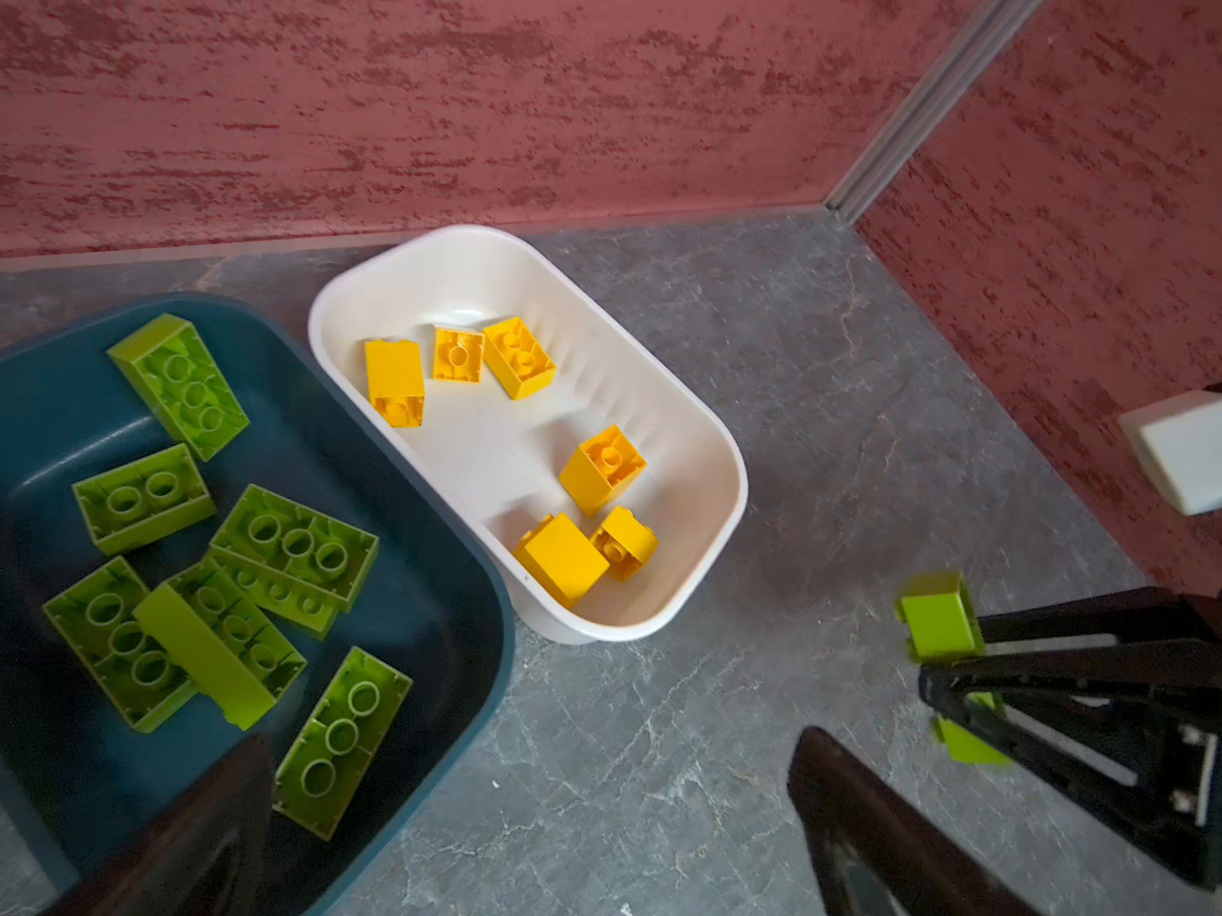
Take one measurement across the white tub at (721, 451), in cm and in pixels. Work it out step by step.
Actual size ≈ 24.7 cm
Edges: (402, 245), (686, 601)
Apparent size = √((686 − 402)² + (601 − 245)²) = 455 px
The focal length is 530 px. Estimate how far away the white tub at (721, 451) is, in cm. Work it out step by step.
Distance from the camera = focal length × actual size / apparent size = 530 × 24.7 / 455 = 28.8 cm
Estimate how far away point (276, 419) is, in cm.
30.4
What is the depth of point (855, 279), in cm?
57.4
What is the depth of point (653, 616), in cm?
25.0
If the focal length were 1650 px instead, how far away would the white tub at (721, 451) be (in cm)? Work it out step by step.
Distance from the camera = focal length × actual size / apparent size = 1650 × 24.7 / 455 = 89.6 cm
